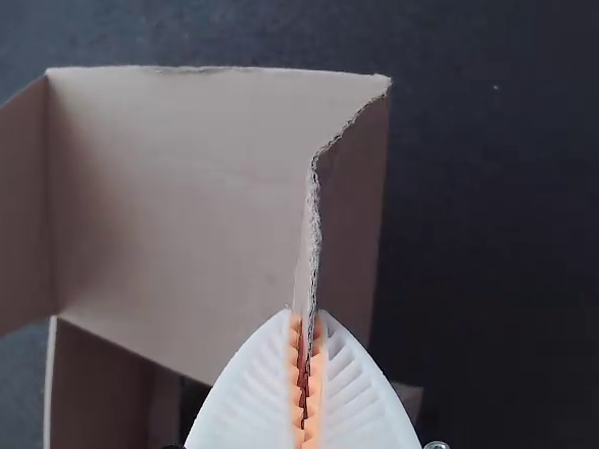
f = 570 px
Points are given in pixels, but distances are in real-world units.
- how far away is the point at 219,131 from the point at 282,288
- 0.055 m.
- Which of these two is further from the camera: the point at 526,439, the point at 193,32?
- The point at 193,32.
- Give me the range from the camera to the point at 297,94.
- 0.163 m.
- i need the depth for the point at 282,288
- 0.179 m.
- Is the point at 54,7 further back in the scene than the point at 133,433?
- Yes.
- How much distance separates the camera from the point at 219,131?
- 0.179 m.
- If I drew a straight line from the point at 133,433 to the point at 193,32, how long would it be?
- 0.267 m.
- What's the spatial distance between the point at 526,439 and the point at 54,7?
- 0.500 m.
